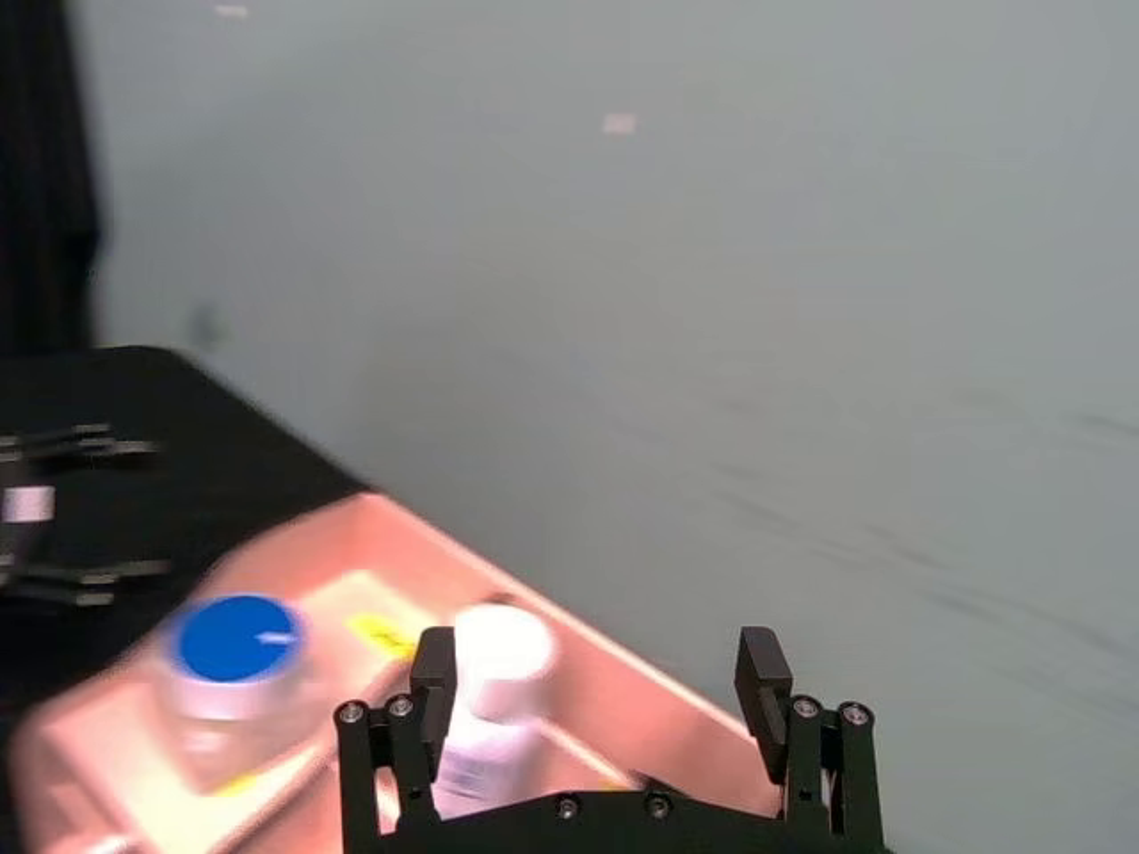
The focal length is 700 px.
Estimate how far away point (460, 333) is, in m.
0.57
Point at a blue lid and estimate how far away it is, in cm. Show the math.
Position in the image: (235, 639)
Opposite edges: (171, 638), (301, 638)
Span in the image = 301 − 171 = 130 px
Real span ≈ 5.1 cm
Depth = focal length × real span / span in the image = 700 × 5.1 / 130 = 27.5 cm
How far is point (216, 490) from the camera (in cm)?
61.4
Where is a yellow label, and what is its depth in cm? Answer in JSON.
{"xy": [381, 632], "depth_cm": 38.8}
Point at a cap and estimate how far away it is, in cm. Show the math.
Position in the image: (504, 648)
Opposite edges: (506, 605), (506, 719)
Span in the image = 719 − 605 = 114 px
Real span ≈ 4.0 cm
Depth = focal length × real span / span in the image = 700 × 4.0 / 114 = 24.6 cm
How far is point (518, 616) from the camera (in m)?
0.26
